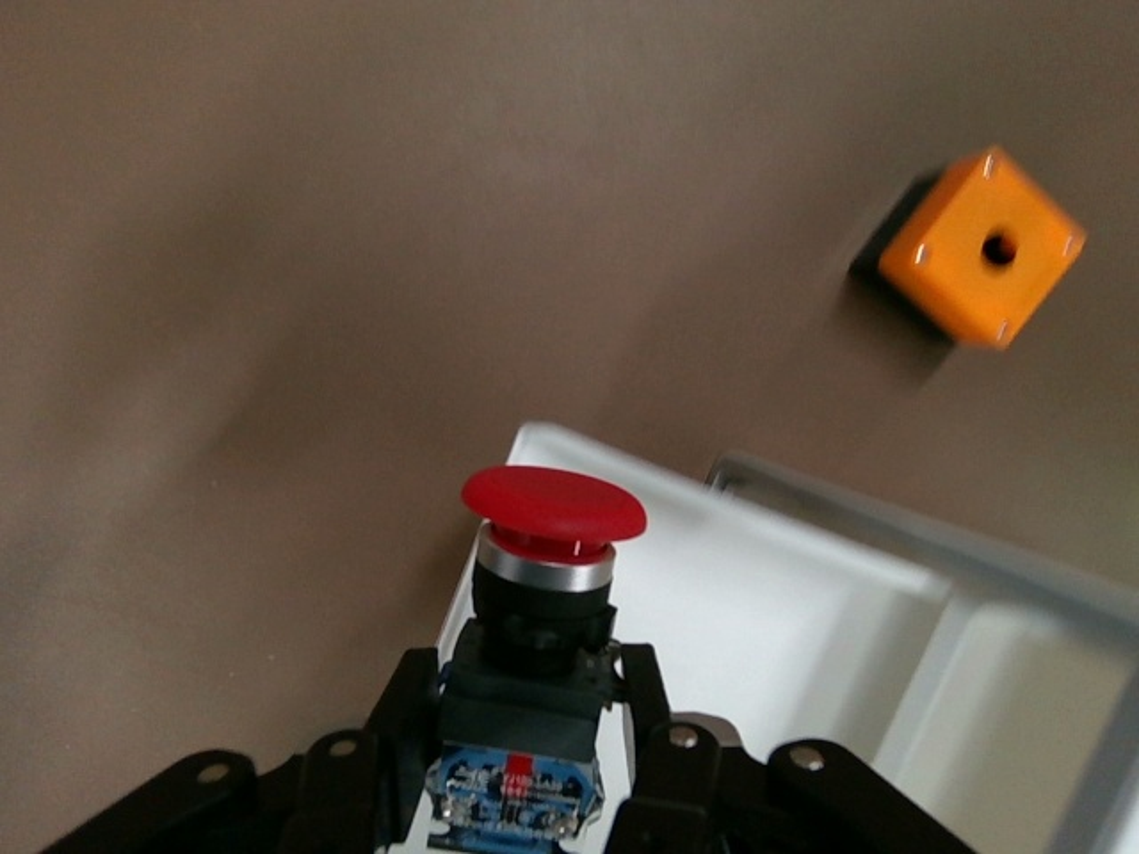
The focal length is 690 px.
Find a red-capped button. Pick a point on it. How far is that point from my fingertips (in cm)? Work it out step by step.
Where the fingertips would meet: pixel (528, 680), depth ≈ 16.4 cm
Red-capped button: pixel (556, 515), depth ≈ 13.7 cm
Forward = object depth - fingertip depth = 13.7 - 16.4 = -2.7 cm
Right of the fingertips ≈ 0.7 cm
Down from the fingertips ≈ -4.3 cm
Straight-line distance = √(forward² + right² + down²) = √((-2.7)² + 0.7² + (-4.3)²) = 5.1 cm
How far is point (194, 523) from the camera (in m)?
0.391
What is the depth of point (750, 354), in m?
0.420
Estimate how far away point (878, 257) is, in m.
0.409
